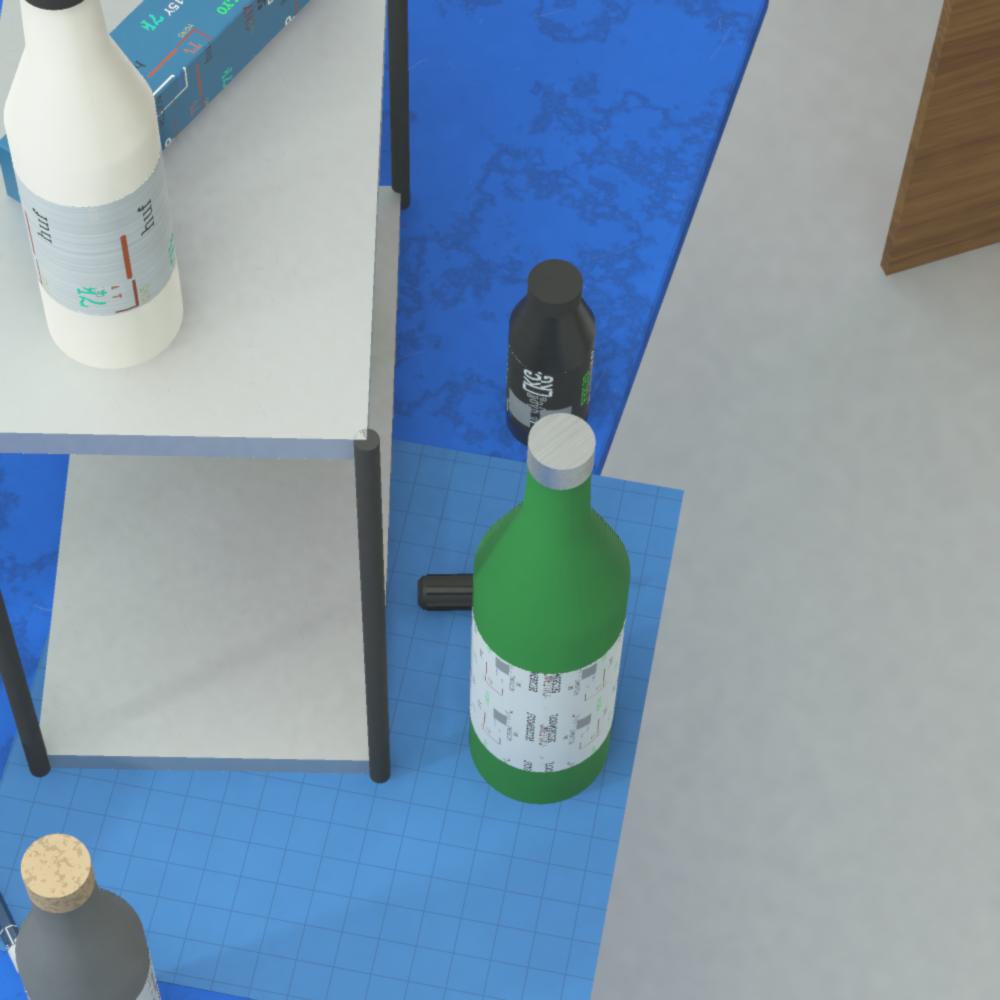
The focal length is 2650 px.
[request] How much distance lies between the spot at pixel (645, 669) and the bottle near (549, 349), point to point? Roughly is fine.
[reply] 0.2 m
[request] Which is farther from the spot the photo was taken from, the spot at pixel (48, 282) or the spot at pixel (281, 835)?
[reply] the spot at pixel (281, 835)
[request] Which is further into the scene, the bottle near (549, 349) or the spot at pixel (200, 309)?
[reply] the bottle near (549, 349)
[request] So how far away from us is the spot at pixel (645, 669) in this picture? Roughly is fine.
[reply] 1.5 m
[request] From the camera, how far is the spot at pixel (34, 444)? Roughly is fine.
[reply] 1.1 m
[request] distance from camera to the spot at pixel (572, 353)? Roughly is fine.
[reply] 1.5 m
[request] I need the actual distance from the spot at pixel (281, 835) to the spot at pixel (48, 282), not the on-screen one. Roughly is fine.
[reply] 0.4 m
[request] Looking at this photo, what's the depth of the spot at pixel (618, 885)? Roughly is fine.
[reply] 2.2 m
